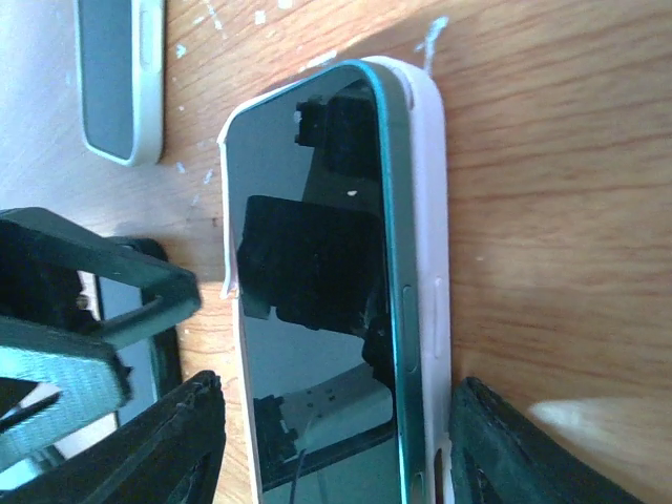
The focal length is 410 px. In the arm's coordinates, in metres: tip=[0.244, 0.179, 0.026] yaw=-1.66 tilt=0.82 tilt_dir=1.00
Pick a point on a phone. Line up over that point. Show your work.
Phone: at (334, 181)
Where the gripper would land: (355, 382)
Offset right in the image ~ -0.004 m
Offset up in the image ~ 0.048 m
Image right, in the arm's axes = (cos(yaw), sin(yaw)) = (cos(-1.66), sin(-1.66)) = (-0.089, -0.996)
Image up, in the arm's axes = (-sin(yaw), cos(yaw)) = (0.996, -0.089)
Move = offset right * image right + offset up * image up = -0.004 * (-0.089, -0.996) + 0.048 * (0.996, -0.089) = (0.048, 0.000) m
New position = tip + move = (0.244, 0.179) + (0.048, 0.000) = (0.292, 0.179) m
Distance to move = sqrt(0.048**2 + 0.000**2) = 0.048 m
Already lined up (within 0.02 m)? 0.048 >= 0.02, so no
